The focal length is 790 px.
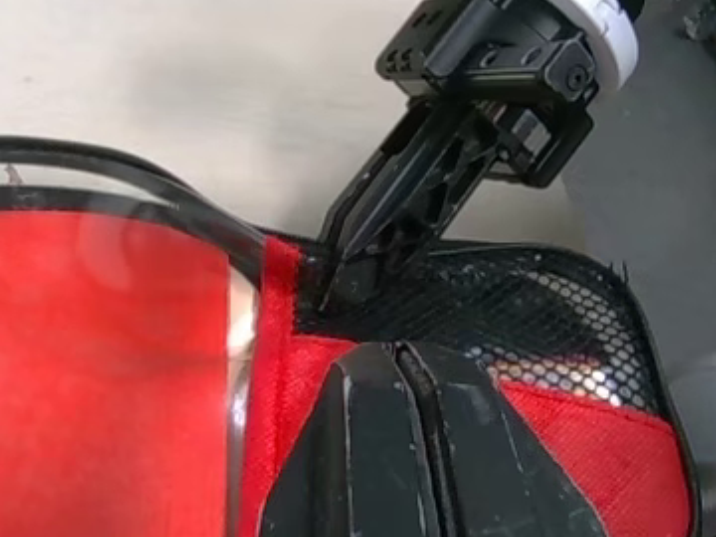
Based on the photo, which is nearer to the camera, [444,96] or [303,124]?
[444,96]

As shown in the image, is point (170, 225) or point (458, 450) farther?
point (170, 225)

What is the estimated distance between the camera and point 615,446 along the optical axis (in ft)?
0.775

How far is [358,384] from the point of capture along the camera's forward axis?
78 millimetres

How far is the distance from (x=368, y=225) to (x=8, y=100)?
165mm

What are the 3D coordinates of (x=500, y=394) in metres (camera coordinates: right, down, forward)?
(0.014, 0.013, 0.078)

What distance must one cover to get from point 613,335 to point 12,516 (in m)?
0.184

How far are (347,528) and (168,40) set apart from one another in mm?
323

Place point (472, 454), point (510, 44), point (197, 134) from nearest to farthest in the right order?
1. point (472, 454)
2. point (510, 44)
3. point (197, 134)

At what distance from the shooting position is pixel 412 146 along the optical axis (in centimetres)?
23.0

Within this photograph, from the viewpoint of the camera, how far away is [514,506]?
66 millimetres

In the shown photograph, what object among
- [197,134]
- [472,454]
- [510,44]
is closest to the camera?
[472,454]

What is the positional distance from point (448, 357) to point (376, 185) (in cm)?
15.1

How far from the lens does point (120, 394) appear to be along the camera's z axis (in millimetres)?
216

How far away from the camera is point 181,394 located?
21.8cm

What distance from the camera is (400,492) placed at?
6.5 cm

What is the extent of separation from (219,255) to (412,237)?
6.1 centimetres

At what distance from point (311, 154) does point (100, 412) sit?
13.9cm

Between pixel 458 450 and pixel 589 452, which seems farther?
pixel 589 452

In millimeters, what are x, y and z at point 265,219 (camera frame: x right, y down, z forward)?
(-33, -17, 277)

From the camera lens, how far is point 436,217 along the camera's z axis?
0.238 meters

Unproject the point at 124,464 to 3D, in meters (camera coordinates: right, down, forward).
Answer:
(-0.062, 0.052, 0.204)

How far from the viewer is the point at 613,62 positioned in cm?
21.0
